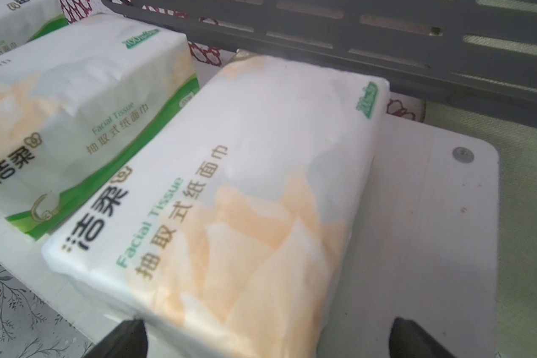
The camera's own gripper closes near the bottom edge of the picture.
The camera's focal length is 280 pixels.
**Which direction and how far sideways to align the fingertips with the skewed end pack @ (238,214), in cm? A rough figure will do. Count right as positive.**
-1

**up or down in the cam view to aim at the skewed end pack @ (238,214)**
up

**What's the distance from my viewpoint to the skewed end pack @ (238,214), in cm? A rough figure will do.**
9

